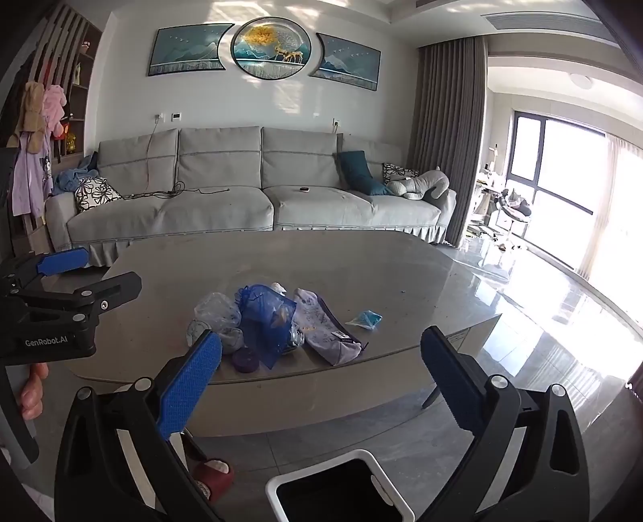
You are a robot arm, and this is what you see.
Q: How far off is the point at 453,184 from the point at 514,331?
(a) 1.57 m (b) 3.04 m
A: a
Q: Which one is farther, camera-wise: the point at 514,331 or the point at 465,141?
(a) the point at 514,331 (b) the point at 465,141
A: b
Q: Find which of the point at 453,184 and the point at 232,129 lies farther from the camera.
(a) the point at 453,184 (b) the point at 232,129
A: a
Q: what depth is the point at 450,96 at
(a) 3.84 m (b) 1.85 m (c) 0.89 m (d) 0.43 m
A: b
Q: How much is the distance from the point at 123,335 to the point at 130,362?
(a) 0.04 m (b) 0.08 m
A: b
